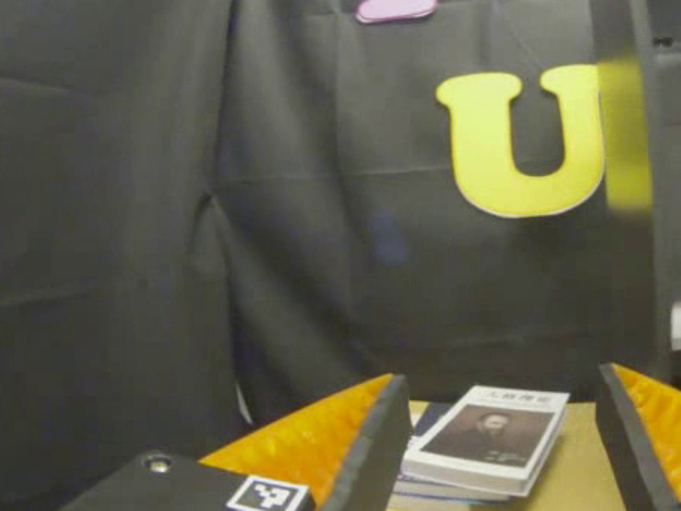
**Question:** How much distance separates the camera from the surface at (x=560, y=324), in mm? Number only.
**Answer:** 862

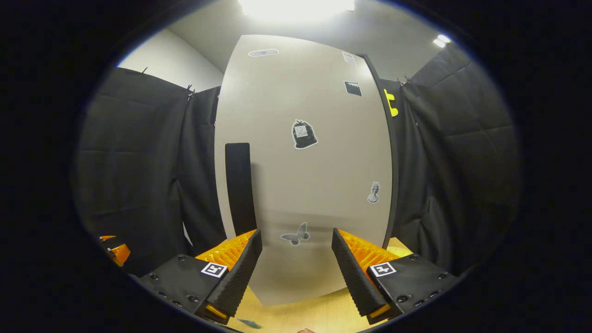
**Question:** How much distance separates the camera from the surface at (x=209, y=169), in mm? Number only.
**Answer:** 819

